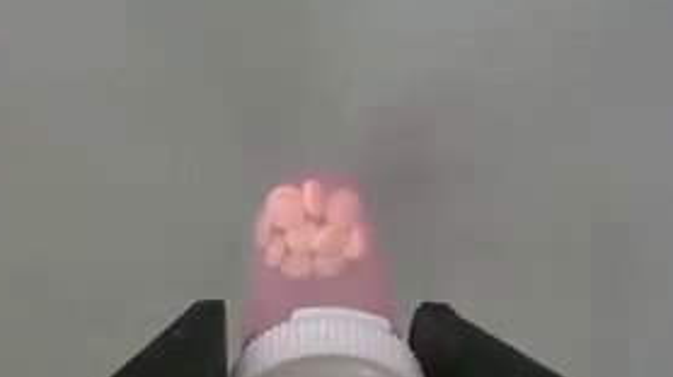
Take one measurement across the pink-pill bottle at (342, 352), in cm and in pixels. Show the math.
True span ≈ 2.0 cm
Edges: (243, 352), (412, 352)
Apparent span = 412 - 243 = 169 px
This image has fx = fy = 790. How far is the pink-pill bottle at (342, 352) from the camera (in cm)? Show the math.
Distance from the camera = focal length × true span / apparent span = 790 × 2.0 / 169 = 9.3 cm
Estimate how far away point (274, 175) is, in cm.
16.8
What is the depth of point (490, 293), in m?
0.174
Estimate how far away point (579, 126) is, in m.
0.167
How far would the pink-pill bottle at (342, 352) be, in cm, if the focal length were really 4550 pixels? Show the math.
Distance from the camera = focal length × true span / apparent span = 4550 × 2.0 / 169 = 53.8 cm
